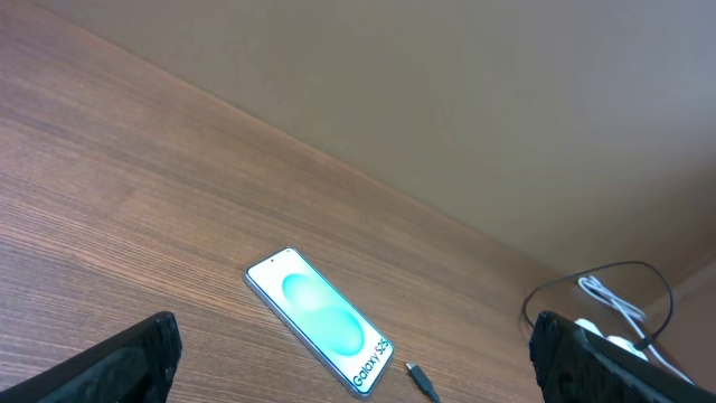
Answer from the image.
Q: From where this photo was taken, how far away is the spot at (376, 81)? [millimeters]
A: Approximately 564 millimeters.
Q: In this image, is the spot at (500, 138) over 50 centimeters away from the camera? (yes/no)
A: Yes
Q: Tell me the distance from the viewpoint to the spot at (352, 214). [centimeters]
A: Roughly 51.1 centimeters from the viewpoint.
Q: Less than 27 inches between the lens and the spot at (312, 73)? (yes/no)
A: Yes
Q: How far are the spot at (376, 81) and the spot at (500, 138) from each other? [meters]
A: I'd say 0.243 meters.
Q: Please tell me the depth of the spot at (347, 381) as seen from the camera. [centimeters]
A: That's 28.6 centimeters.
